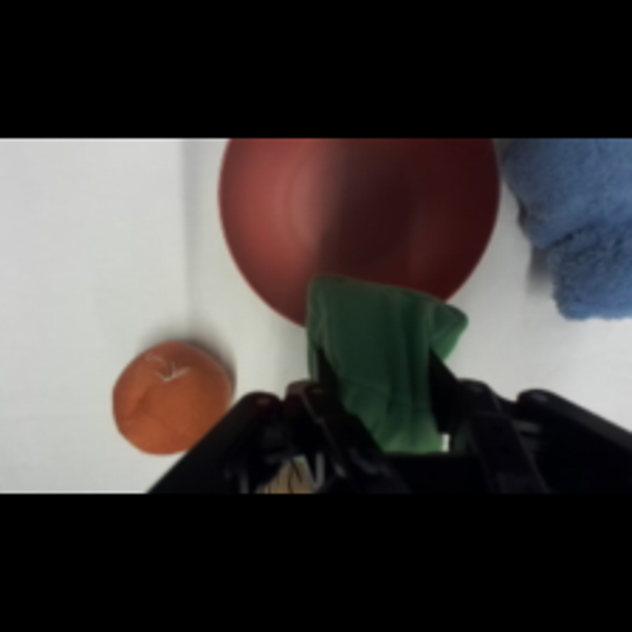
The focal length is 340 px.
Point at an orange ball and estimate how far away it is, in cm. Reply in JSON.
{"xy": [173, 396], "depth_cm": 25.8}
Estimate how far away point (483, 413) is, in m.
0.095
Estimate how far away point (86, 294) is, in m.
0.311
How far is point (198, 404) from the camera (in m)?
0.268
